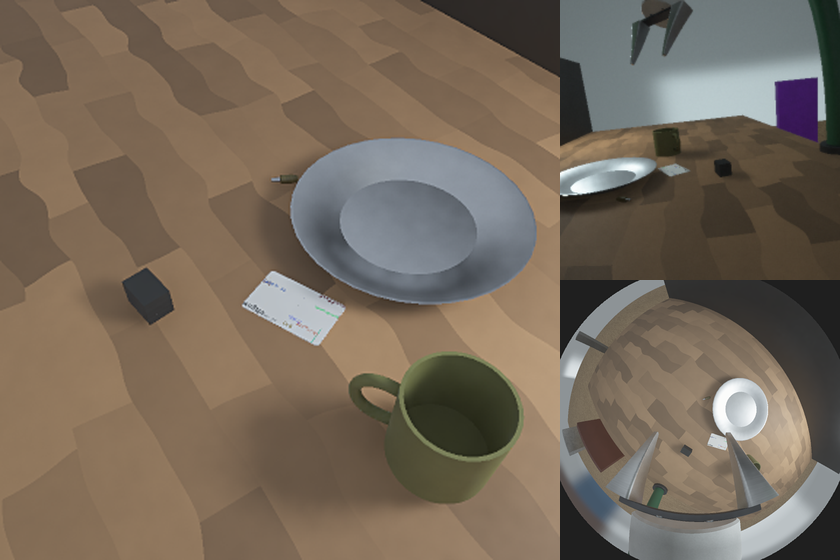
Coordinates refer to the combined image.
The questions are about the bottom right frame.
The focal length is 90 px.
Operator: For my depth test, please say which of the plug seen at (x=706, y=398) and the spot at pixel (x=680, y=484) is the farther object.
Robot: It would be the spot at pixel (x=680, y=484).
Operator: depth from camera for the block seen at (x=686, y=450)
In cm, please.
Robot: The depth is 35.6 cm.
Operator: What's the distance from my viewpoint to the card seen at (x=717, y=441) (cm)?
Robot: Roughly 38.1 cm.
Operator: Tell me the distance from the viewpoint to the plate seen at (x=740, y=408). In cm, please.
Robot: It's 36.1 cm away.
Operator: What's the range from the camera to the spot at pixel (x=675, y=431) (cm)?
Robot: 37.7 cm from the camera.
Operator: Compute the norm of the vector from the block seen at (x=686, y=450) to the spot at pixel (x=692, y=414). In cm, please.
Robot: Close to 14.5 cm.
